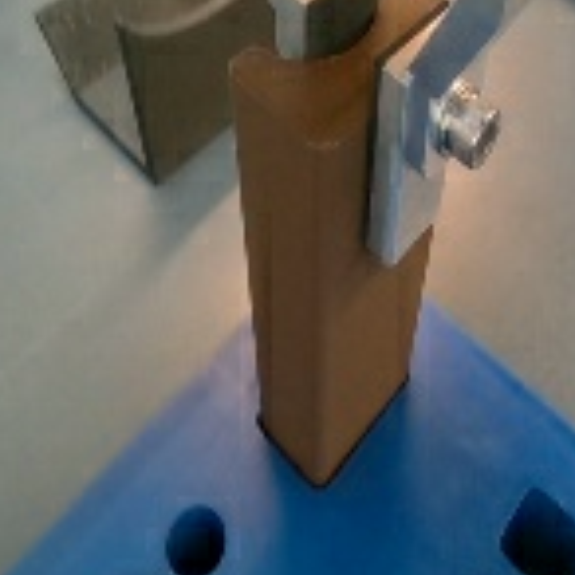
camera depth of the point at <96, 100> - 37.3 cm
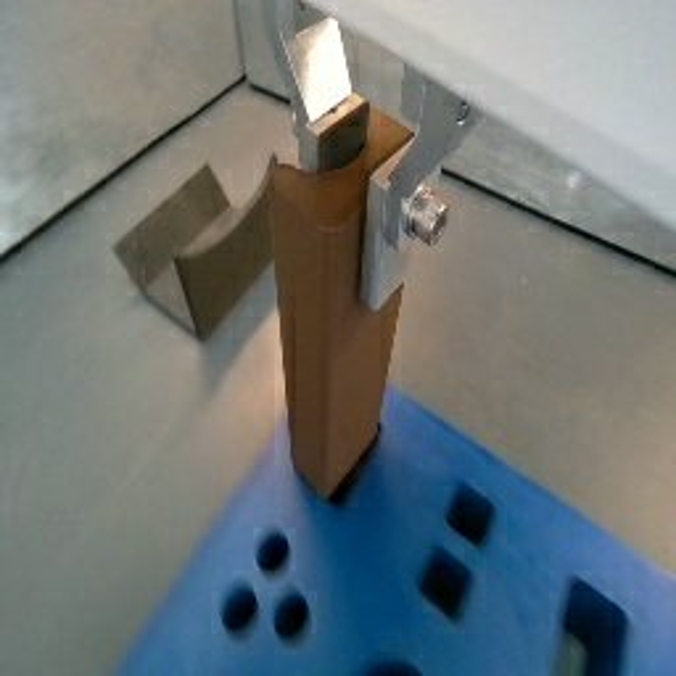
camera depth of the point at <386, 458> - 24.7 cm
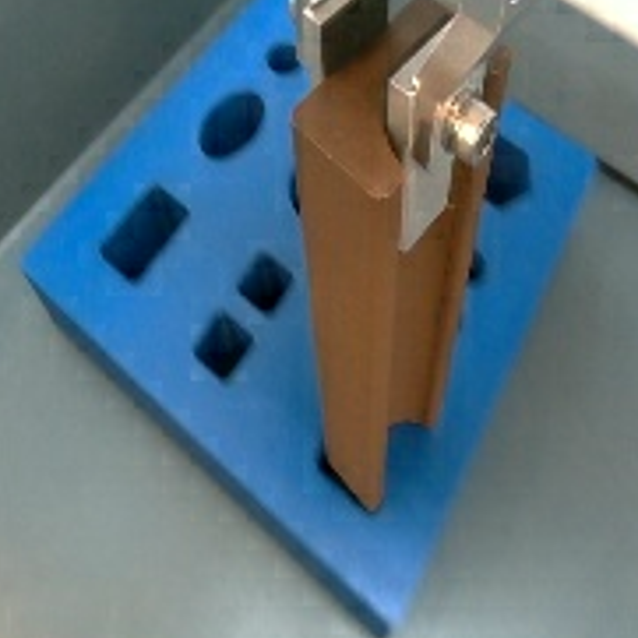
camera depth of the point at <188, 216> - 30.3 cm
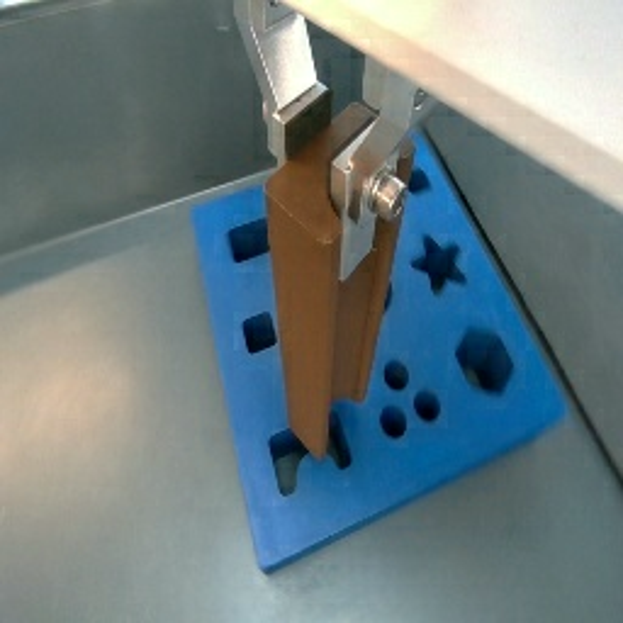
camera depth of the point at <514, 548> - 27.9 cm
